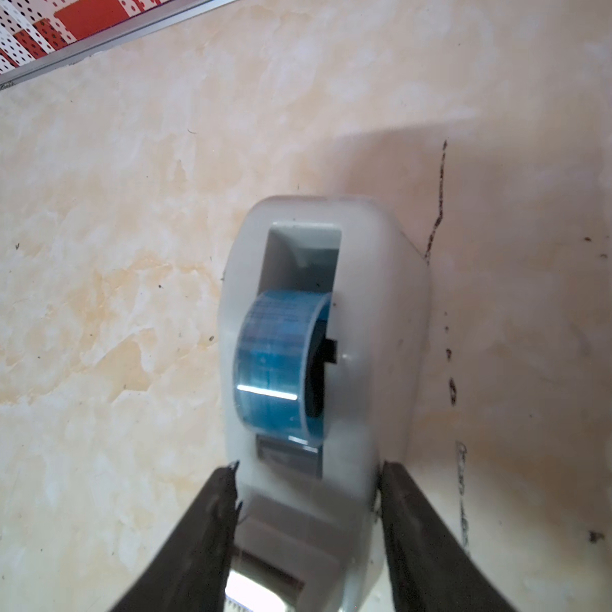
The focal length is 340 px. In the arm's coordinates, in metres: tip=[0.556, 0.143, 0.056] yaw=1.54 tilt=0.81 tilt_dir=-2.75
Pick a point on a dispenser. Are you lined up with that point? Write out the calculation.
Dispenser: pixel (383, 328)
Where the gripper would land if lowered vertically: (311, 492)
Error right in the picture ≈ 0.026 m
Error up in the picture ≈ 0.041 m
Picture right, in the arm's axes = (cos(yaw), sin(yaw)) = (cos(1.54), sin(1.54)) = (0.031, 1.000)
Picture up, in the arm's axes = (-sin(yaw), cos(yaw)) = (-1.000, 0.031)
Move = error right · picture right + error up · picture up = 0.026 · (0.031, 1.000) + 0.041 · (-1.000, 0.031) = (-0.040, 0.027) m
New position = tip + move = (0.556, 0.143) + (-0.040, 0.027) = (0.516, 0.170) m
Length of the move = √((-0.040)² + 0.027²) = 0.048 m
Lined up (within 0.02 m)? 0.048 ≥ 0.02, so no
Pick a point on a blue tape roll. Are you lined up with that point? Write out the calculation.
Blue tape roll: pixel (281, 365)
Where the gripper would land if lowered vertically: (311, 492)
Error right in the picture ≈ 0.003 m
Error up in the picture ≈ 0.031 m
Picture right, in the arm's axes = (cos(yaw), sin(yaw)) = (cos(1.54), sin(1.54)) = (0.031, 1.000)
Picture up, in the arm's axes = (-sin(yaw), cos(yaw)) = (-1.000, 0.031)
Move = error right · picture right + error up · picture up = 0.003 · (0.031, 1.000) + 0.031 · (-1.000, 0.031) = (-0.031, 0.004) m
New position = tip + move = (0.556, 0.143) + (-0.031, 0.004) = (0.525, 0.147) m
Length of the move = √((-0.031)² + 0.004²) = 0.031 m
Lined up (within 0.02 m)? 0.031 ≥ 0.02, so no
